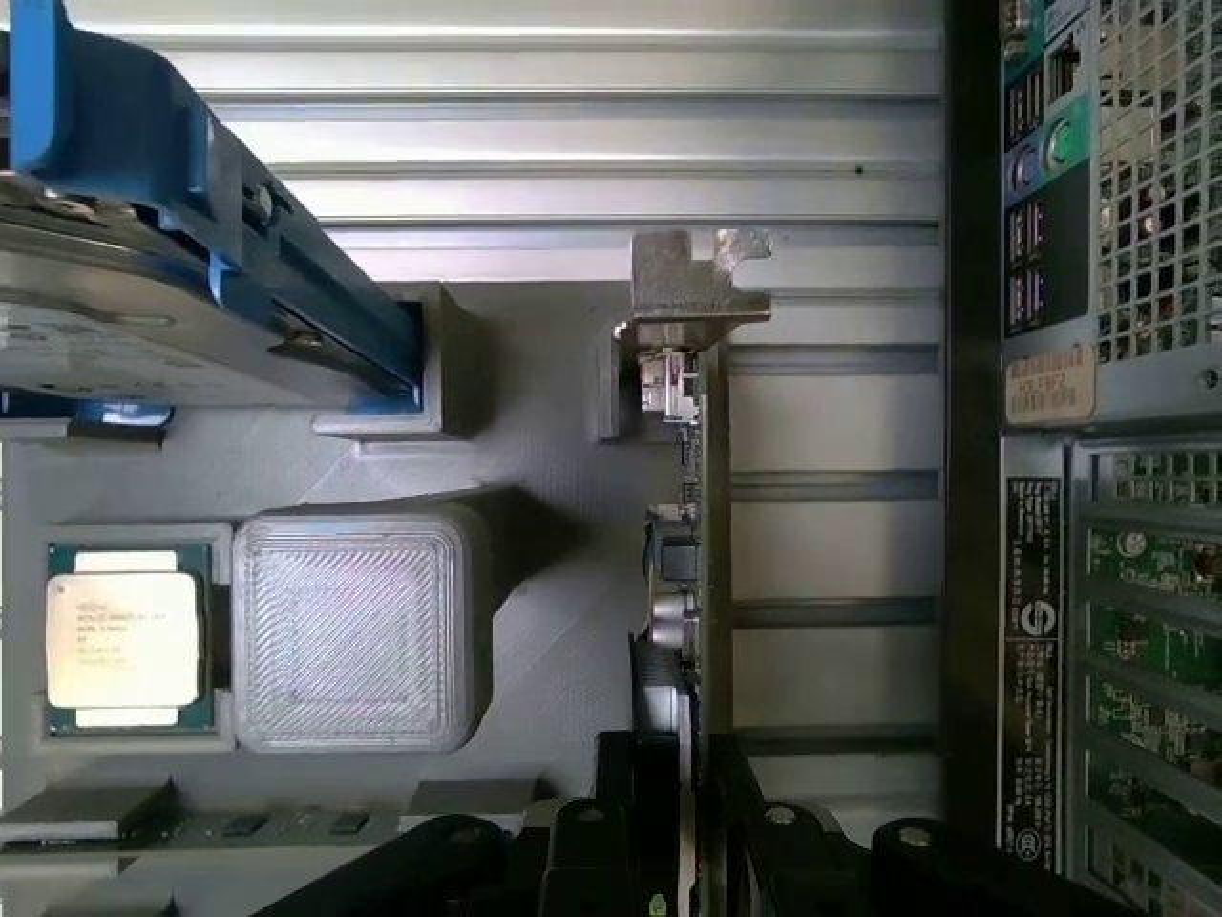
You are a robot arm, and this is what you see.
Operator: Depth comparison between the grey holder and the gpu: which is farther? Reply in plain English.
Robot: Comparing the grey holder with the gpu, the object at greater depth is the grey holder.
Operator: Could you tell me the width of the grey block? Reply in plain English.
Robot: The span of the grey block from edge to edge is 29 millimeters.
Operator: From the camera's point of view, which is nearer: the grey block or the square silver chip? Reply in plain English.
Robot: Of the grey block and the square silver chip, the one in front from the camera's view is the grey block.
